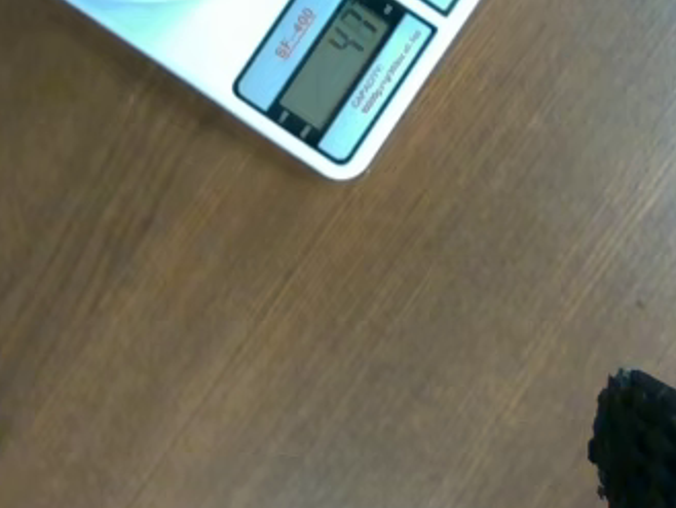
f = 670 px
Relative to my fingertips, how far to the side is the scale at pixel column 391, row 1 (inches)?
Right 1.5 inches.
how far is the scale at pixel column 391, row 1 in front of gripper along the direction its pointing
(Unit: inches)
Roughly 7.9 inches.
